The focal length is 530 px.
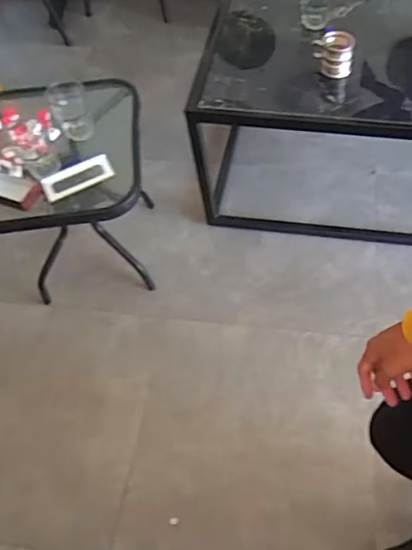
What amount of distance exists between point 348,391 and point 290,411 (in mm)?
157

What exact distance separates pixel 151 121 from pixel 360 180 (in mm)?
767

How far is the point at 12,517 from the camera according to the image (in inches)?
54.72

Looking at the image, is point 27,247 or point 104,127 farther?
point 27,247

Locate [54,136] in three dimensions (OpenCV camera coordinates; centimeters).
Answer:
(-36.6, -34.4, 133.3)

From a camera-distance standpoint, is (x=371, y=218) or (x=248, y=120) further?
(x=371, y=218)

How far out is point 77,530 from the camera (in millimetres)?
1358

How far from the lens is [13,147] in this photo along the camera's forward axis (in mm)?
1273

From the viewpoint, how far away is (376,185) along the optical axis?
5.543ft

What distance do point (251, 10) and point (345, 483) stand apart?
49.36 inches

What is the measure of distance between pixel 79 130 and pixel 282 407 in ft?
2.84

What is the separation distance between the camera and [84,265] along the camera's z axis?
1674mm

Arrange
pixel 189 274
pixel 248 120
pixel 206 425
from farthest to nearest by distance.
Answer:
1. pixel 189 274
2. pixel 206 425
3. pixel 248 120

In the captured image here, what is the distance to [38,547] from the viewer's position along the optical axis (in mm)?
1352

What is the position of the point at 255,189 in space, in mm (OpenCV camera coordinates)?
(164, -282, 1715)

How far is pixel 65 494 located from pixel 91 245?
0.67 metres

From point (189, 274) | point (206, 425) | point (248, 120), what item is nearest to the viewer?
point (248, 120)

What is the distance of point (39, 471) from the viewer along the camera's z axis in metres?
1.42

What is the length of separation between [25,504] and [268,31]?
1326mm

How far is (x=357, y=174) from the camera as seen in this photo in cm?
170.0

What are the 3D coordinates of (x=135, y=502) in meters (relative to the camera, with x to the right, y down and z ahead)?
(-0.160, 0.535, 1.373)

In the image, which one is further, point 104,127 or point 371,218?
point 371,218

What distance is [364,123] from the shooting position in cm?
119.3
